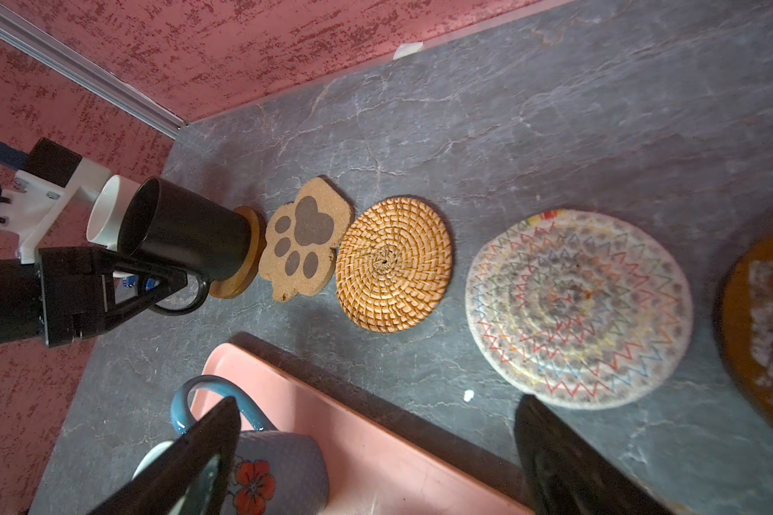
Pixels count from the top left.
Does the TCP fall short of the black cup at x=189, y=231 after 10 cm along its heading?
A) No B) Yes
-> B
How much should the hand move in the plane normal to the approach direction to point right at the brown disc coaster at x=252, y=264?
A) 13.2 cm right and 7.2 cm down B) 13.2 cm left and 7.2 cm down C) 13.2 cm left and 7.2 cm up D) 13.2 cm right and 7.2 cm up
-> B
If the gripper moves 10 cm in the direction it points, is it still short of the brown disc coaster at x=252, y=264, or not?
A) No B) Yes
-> B
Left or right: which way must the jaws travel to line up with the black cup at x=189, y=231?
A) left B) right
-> A
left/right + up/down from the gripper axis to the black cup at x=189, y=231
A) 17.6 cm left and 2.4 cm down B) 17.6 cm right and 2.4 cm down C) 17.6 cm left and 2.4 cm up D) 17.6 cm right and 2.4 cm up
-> A
